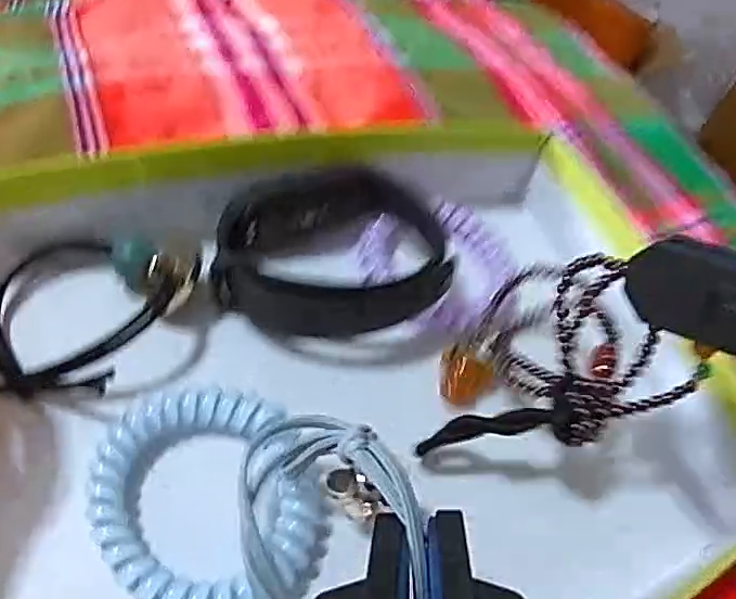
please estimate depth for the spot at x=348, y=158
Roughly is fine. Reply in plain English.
Roughly 20 centimetres from the viewpoint.
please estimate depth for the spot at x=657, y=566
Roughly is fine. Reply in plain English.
Roughly 16 centimetres from the viewpoint.
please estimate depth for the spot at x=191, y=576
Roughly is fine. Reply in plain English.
Roughly 13 centimetres from the viewpoint.
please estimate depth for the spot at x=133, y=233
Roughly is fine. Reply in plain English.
Roughly 18 centimetres from the viewpoint.
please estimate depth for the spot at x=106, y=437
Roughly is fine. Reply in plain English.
Roughly 14 centimetres from the viewpoint.
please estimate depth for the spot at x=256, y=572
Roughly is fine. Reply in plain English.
Roughly 13 centimetres from the viewpoint.
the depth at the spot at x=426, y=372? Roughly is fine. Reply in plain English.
The depth is 18 centimetres.
